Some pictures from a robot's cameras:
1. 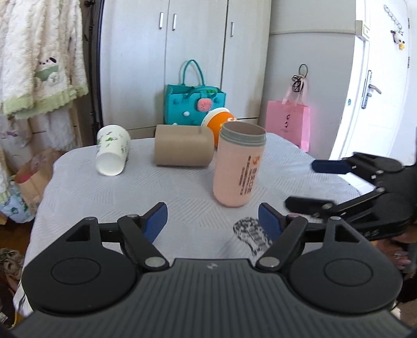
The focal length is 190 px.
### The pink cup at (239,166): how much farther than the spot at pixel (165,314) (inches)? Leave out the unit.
8

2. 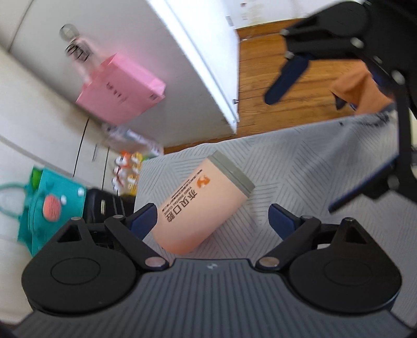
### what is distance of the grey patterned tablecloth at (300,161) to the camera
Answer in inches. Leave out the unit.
8

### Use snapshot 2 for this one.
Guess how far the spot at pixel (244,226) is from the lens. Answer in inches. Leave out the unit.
8

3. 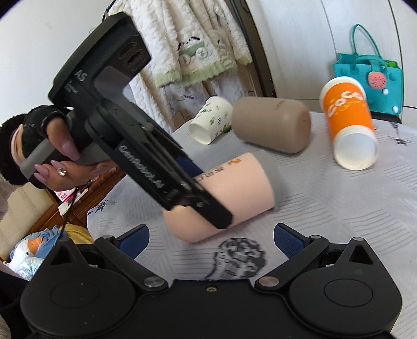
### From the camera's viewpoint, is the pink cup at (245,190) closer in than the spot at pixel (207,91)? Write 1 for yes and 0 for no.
1

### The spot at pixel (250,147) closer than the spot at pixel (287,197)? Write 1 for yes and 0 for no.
0

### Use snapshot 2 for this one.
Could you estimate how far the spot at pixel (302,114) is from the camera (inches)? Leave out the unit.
39

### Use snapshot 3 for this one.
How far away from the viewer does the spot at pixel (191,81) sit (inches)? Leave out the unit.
28

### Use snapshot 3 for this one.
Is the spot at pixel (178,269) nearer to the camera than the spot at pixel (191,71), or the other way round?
spot at pixel (178,269)

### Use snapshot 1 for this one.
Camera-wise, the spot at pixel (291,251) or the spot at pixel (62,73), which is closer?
spot at pixel (291,251)

